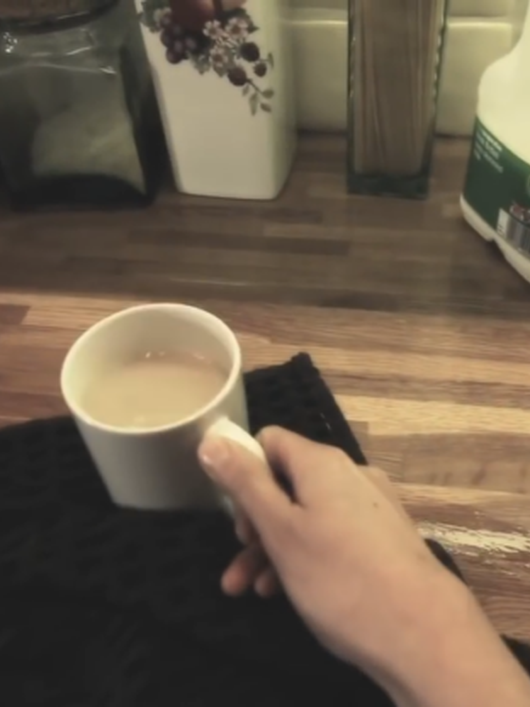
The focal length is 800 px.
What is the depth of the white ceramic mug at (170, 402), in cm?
44.4
